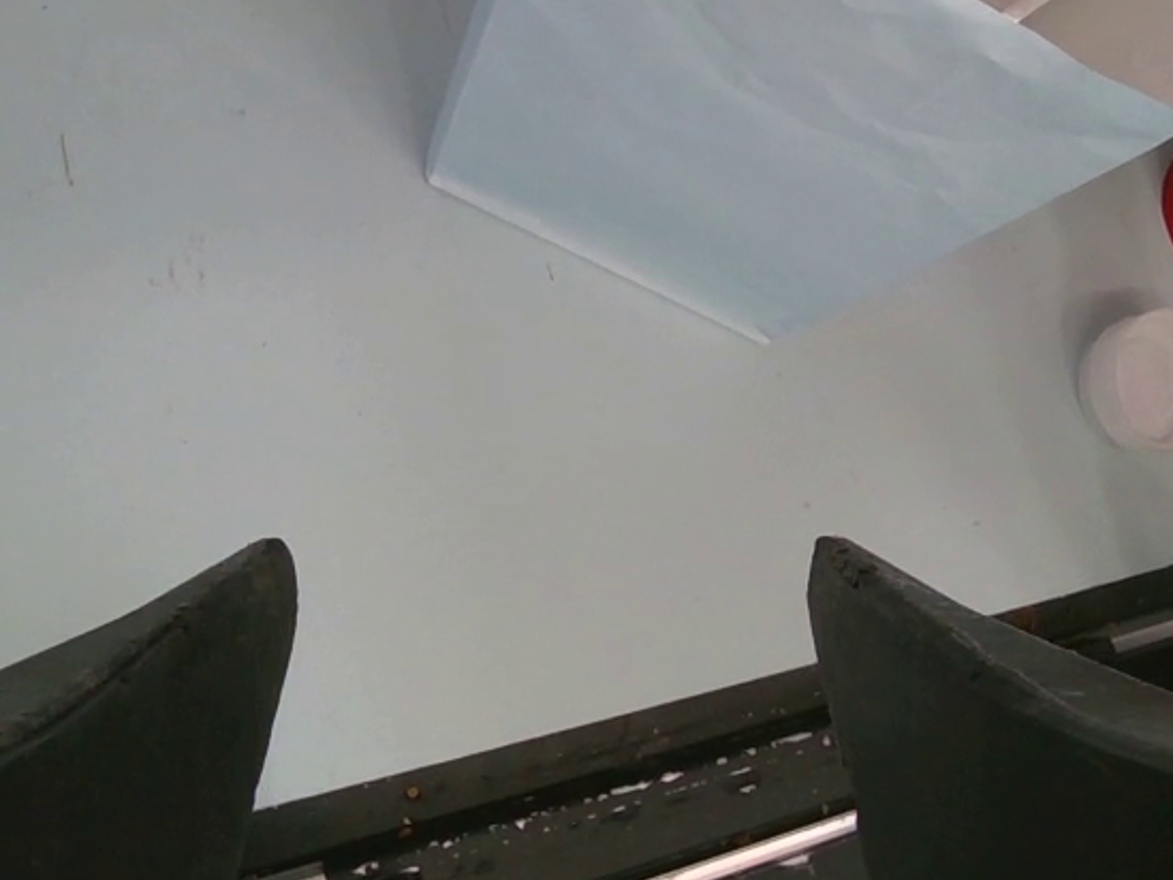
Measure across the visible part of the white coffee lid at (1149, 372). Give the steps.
Real size ≈ 8.8 cm
Edge pixels: (1141, 314), (1160, 449)
Size in pixels = √((1160 − 1141)² + (449 − 314)²) = 136 px
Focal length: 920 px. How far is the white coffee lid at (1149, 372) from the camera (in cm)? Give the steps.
Distance from the camera = focal length × real size / size in pixels = 920 × 8.8 / 136 = 59.5 cm
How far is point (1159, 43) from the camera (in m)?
0.27
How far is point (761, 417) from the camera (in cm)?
52.3
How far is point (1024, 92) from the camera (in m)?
0.28
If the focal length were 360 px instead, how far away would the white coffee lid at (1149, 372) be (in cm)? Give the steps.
Distance from the camera = focal length × real size / size in pixels = 360 × 8.8 / 136 = 23.3 cm
